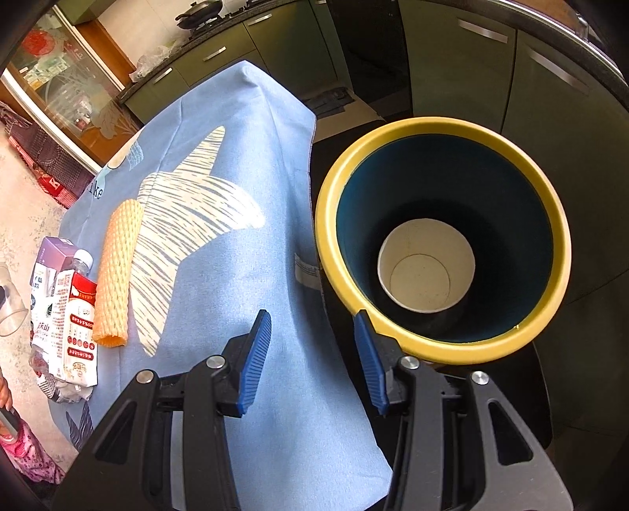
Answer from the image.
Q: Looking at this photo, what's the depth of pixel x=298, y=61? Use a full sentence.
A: The distance from the camera to pixel x=298, y=61 is 1.125 m.
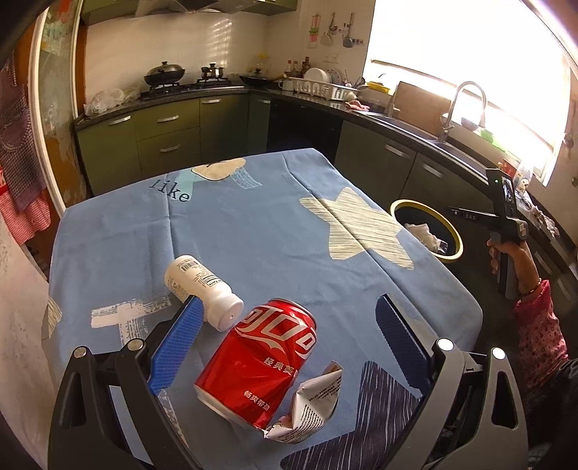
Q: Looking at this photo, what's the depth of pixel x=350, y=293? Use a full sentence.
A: The distance from the camera to pixel x=350, y=293 is 0.266 m.
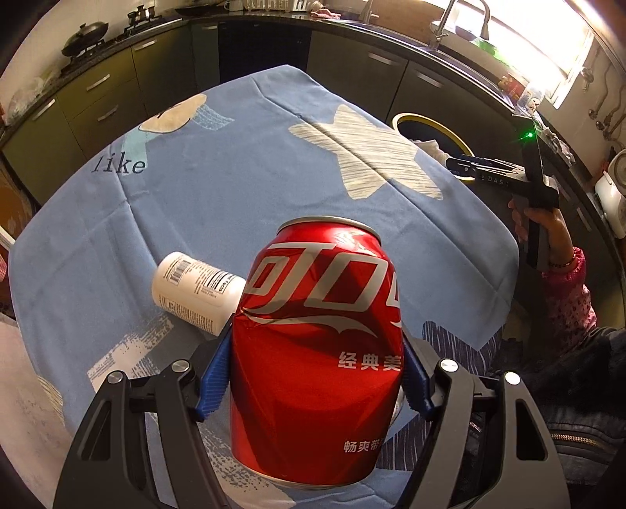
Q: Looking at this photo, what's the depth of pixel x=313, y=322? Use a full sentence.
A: The distance from the camera to pixel x=313, y=322 is 0.086 m.
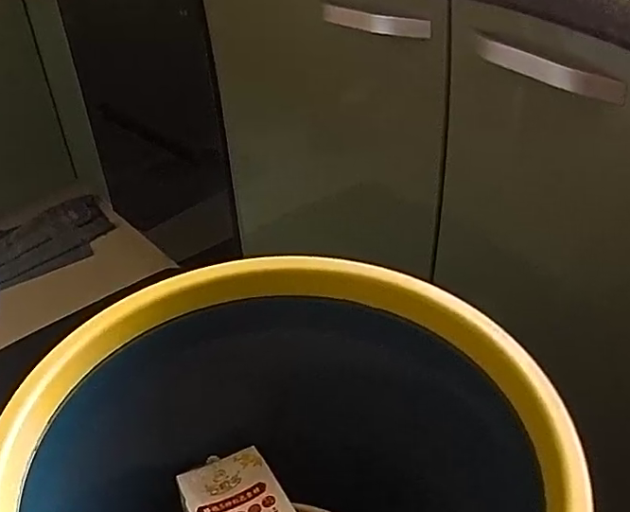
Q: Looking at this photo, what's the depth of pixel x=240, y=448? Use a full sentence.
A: The distance from the camera to pixel x=240, y=448 is 0.313 m.
